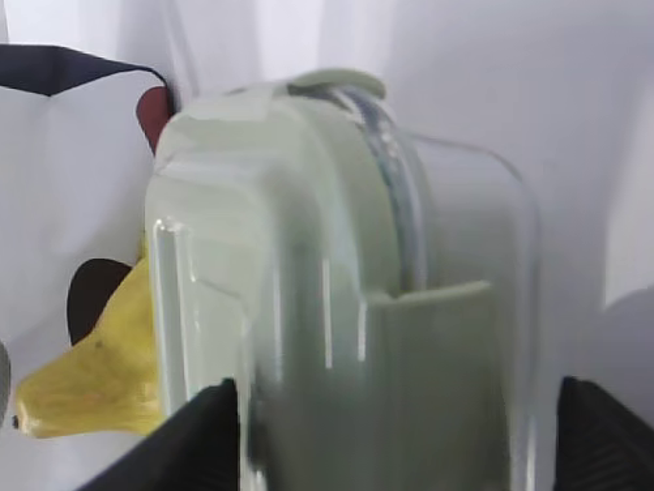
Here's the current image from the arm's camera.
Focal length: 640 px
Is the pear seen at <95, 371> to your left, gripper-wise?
yes

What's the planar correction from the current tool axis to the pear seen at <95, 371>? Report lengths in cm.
10 cm left, 4 cm down

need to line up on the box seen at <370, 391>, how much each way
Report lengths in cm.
0 cm left, 2 cm up

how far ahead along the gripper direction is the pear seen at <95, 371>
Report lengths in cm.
approx. 9 cm

